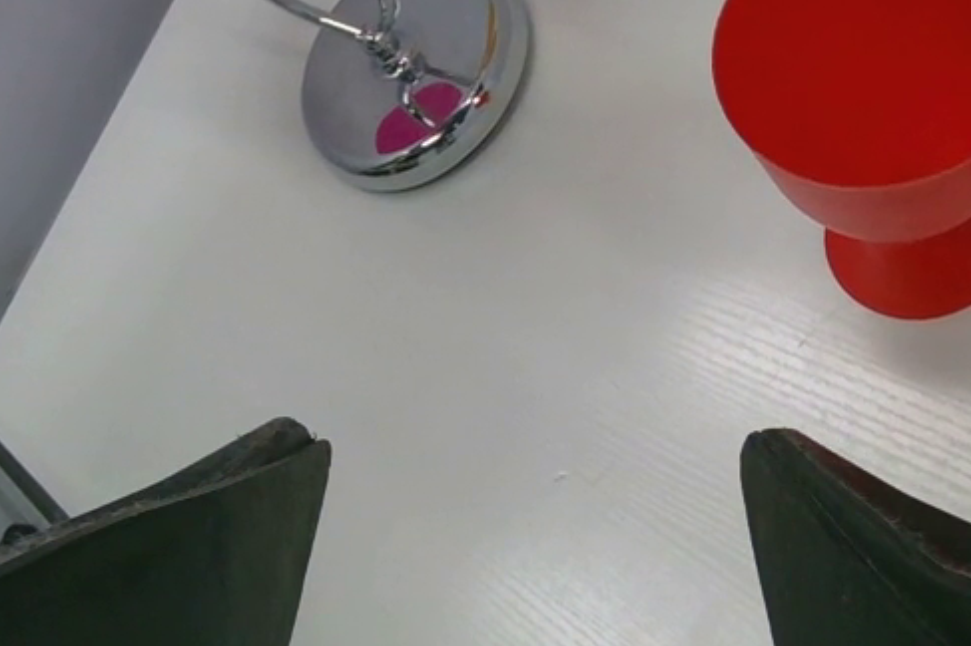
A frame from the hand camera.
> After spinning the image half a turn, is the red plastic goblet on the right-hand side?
no
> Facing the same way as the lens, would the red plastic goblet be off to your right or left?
right
